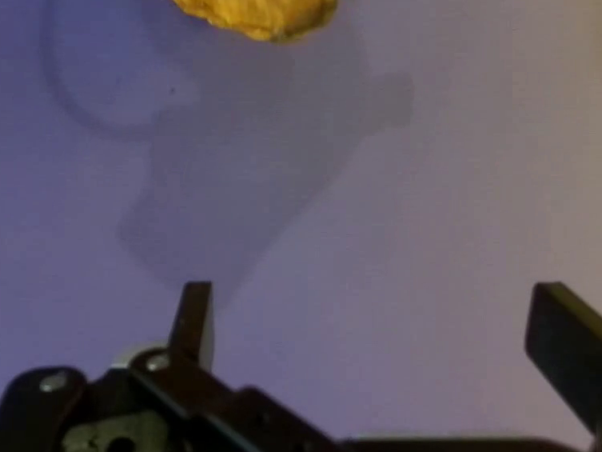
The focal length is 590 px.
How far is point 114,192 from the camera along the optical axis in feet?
0.893

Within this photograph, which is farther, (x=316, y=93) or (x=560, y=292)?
(x=316, y=93)

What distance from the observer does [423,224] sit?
30.1 centimetres

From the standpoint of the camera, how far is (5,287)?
10.44 inches

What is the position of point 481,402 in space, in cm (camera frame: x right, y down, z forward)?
(9.5, 9.3, 31.6)

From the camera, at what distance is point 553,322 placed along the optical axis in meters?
0.151

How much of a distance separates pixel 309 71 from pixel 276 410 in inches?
8.61

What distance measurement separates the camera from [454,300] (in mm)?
307

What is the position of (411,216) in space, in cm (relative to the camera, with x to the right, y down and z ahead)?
(5.5, -0.5, 29.9)

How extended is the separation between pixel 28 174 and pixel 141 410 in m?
0.192

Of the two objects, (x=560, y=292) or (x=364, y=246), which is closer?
(x=560, y=292)

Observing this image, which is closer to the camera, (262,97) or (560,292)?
(560,292)

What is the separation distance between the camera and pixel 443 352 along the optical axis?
0.310 meters

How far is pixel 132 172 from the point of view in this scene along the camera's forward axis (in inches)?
10.76

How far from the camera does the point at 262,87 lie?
0.926ft

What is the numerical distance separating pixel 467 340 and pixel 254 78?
0.566 ft

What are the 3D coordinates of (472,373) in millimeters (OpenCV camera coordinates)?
(90, 77, 314)

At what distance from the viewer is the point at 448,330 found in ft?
1.015

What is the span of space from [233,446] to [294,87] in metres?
0.224

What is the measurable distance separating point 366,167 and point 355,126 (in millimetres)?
21

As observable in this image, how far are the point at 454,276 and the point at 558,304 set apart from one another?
0.521 feet
